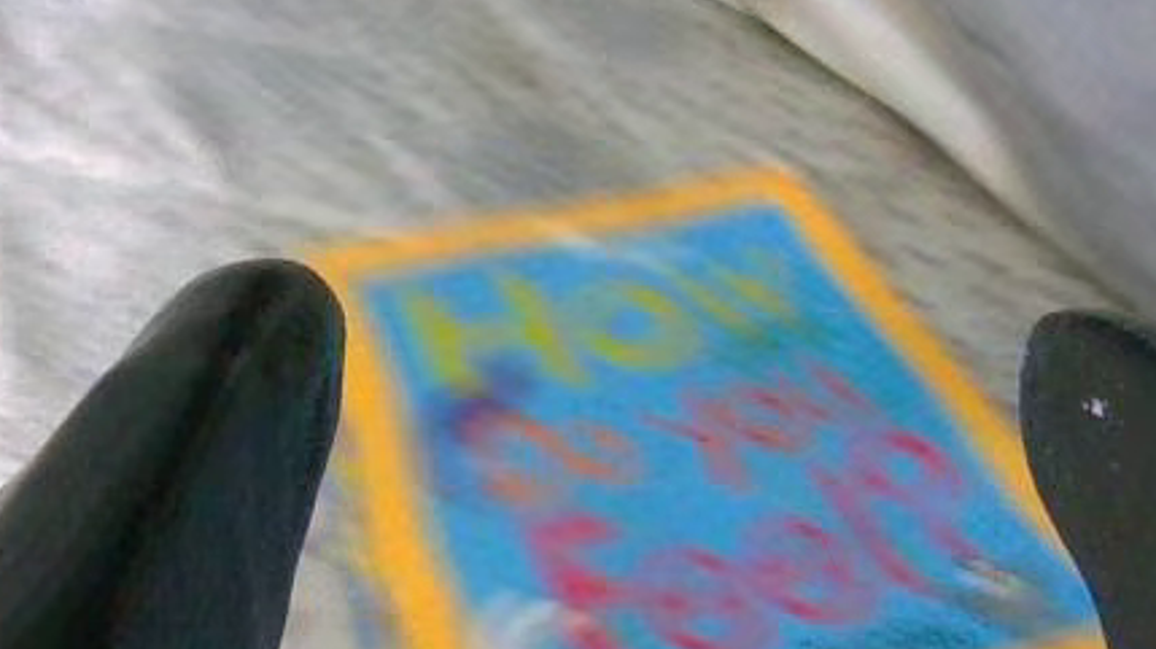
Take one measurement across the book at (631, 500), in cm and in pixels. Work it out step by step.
Actual size ≈ 16.6 cm
Endpoints: (353, 609), (963, 371)
Apparent size = sqrt((963 - 353)^2 + (609 - 371)^2) = 655 px
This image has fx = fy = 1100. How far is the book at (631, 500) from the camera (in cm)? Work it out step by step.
Distance = focal length * actual size / apparent size = 1100 * 16.6 / 655 = 27.9 cm
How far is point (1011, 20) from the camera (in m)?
0.293
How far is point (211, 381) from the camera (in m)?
0.075
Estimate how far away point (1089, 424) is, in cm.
9.1
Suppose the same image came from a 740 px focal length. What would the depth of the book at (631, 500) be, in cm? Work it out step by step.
Distance = focal length * actual size / apparent size = 740 * 16.6 / 655 = 18.8 cm
